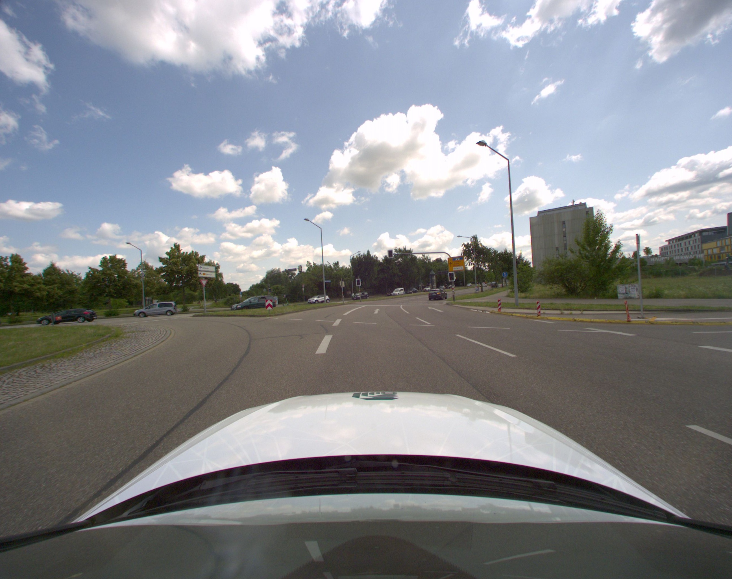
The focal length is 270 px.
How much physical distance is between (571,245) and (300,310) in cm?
2307

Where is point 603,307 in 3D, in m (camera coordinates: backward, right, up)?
(-13.26, 11.26, -0.94)

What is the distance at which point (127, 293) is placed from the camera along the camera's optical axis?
40848 millimetres

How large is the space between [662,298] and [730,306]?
19.3ft

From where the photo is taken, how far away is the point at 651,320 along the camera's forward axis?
29.8ft

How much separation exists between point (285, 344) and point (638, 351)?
27.8 feet

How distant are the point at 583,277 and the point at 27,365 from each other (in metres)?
29.3

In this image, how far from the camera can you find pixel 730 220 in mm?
13140

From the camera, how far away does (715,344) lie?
589cm

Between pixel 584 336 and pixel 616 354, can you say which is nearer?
pixel 616 354

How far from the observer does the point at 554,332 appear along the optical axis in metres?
8.16

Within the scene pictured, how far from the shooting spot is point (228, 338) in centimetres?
1014

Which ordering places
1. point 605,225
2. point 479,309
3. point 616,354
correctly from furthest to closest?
point 605,225 > point 479,309 > point 616,354

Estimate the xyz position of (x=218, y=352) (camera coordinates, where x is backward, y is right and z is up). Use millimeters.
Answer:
(-7456, -4165, -1732)

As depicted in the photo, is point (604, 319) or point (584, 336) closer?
point (584, 336)

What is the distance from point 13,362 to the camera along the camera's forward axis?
650 cm

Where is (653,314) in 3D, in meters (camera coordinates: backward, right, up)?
(-10.96, 11.29, -1.06)

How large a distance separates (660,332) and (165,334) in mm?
17425

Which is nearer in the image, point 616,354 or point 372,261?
point 616,354

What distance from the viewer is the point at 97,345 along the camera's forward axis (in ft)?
30.1

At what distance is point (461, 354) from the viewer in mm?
6081

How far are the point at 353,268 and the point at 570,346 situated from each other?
57.1 m

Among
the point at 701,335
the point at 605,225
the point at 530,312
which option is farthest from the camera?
the point at 605,225
